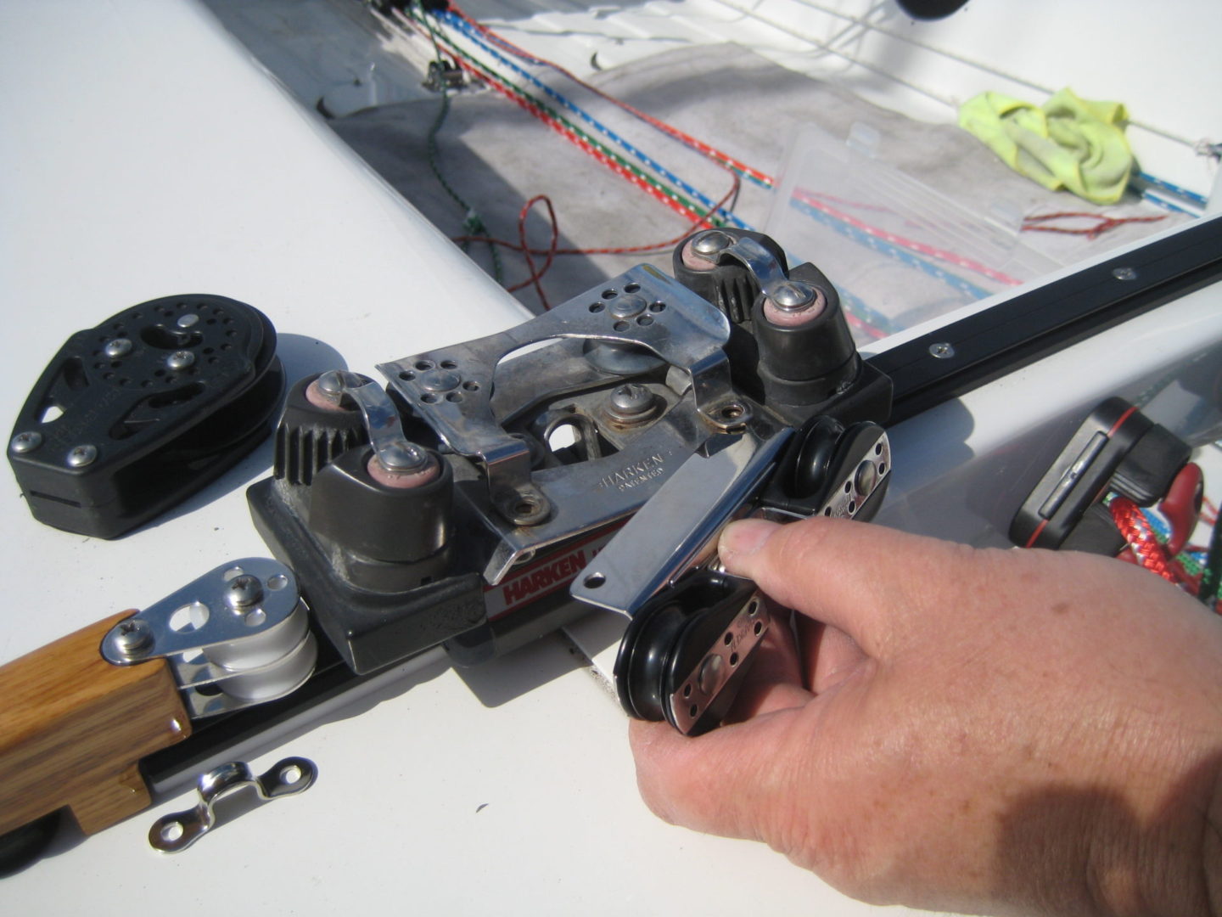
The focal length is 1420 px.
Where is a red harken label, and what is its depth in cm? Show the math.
Position in the image: (543, 576)
Edges: (486, 608), (617, 530)
Apparent size = √((617 - 486)² + (608 - 530)²) = 152 px
Actual size ≈ 5.4 cm
Distance = focal length · actual size / apparent size = 1420 · 5.4 / 152 = 50.4 cm
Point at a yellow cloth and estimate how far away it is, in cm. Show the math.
Position in the image: (1056, 141)
Edges: (960, 108), (1132, 166)
Apparent size = √((1132 - 960)² + (166 - 108)²) = 182 px
Actual size ≈ 13.4 cm
Distance = focal length · actual size / apparent size = 1420 · 13.4 / 182 = 104.5 cm
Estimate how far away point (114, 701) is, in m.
0.45
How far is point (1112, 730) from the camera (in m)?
0.43
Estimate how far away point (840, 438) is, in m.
0.49
